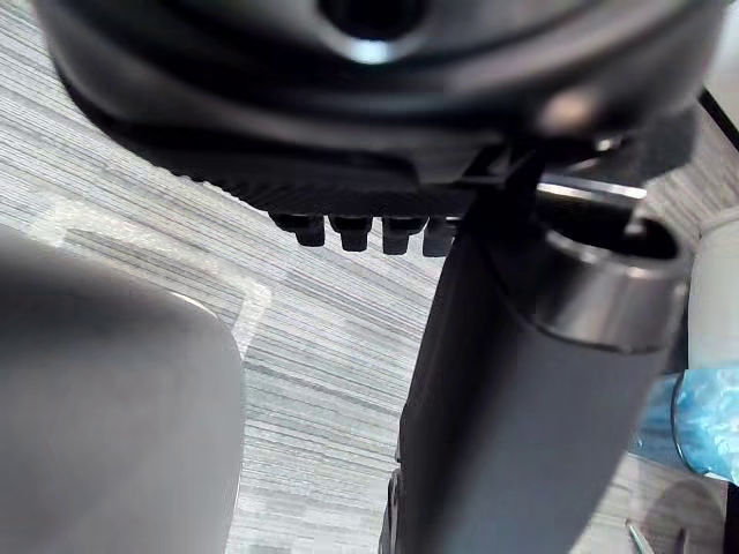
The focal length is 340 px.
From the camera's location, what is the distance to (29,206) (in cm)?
44.1

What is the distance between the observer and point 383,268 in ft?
2.200

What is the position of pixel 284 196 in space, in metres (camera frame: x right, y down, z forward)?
(-0.017, -0.017, 0.061)

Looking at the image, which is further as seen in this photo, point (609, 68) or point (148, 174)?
point (148, 174)

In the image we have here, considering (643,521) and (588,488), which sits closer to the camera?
(588,488)

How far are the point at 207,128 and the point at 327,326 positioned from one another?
57.2 cm

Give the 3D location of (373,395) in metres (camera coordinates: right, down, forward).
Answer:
(-0.018, 0.185, 0.632)

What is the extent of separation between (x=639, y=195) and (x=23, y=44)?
2.432 feet

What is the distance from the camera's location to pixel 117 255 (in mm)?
477

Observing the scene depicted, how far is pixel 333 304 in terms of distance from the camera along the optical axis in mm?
616

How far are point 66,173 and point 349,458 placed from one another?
597 mm

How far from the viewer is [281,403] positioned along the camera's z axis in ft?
1.830

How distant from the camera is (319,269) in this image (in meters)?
0.610

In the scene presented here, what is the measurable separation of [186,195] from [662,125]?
1.962 ft

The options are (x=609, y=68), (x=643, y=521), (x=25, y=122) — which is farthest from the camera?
(x=643, y=521)

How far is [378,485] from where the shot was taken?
2.030ft

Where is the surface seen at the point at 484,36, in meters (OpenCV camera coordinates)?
(0.011, -0.028, 0.037)

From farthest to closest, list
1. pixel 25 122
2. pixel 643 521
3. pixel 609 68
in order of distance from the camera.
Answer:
pixel 643 521 > pixel 25 122 > pixel 609 68

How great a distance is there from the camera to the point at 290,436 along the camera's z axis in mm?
558

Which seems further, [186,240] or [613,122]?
[186,240]

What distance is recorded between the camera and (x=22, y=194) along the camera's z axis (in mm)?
438

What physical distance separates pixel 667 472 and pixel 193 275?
1.385m

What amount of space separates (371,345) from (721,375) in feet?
2.148
